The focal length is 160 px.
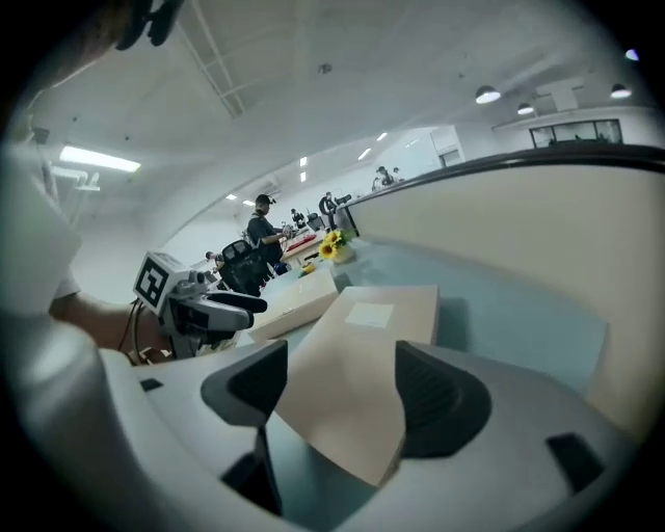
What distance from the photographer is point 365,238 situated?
40.32 inches

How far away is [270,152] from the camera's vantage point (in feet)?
7.308

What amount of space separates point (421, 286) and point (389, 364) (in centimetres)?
17.8

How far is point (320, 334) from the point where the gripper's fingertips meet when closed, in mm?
220

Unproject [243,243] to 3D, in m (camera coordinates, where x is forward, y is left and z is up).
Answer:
(1.626, 1.112, 0.208)

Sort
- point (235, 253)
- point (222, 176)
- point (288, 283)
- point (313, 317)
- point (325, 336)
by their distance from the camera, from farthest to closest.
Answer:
point (222, 176)
point (235, 253)
point (288, 283)
point (313, 317)
point (325, 336)

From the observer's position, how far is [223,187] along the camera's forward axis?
2186 mm

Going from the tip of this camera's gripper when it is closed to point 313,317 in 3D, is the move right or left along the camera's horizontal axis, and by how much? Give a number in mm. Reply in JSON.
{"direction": "left", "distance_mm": 73}

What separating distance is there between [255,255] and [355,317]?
1.779m

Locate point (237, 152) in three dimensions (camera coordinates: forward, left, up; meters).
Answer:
(2.065, 1.761, 1.880)

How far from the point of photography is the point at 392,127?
2.559 meters

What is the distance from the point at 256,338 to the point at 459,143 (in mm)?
6133

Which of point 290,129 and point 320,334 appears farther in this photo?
point 290,129

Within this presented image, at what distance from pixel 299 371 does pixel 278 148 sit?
10.173 feet

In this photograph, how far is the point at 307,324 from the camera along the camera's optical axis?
0.448 meters

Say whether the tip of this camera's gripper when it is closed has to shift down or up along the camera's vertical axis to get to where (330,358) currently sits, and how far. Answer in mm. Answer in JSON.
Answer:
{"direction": "down", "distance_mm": 111}

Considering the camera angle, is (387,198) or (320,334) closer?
(320,334)

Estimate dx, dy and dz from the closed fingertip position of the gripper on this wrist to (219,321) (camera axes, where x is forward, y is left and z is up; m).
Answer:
(0.050, 0.141, -0.021)

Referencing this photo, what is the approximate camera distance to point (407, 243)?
67.8 cm

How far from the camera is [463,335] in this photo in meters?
0.225

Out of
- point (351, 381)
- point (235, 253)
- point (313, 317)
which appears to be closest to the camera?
point (351, 381)

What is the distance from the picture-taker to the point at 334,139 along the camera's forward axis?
2418mm

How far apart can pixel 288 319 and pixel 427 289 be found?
0.381 m

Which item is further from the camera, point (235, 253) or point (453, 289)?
point (235, 253)

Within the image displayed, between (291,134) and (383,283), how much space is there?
301.8 cm

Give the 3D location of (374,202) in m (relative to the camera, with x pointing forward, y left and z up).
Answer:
(0.789, -0.184, 0.317)

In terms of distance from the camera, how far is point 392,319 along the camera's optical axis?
0.860ft
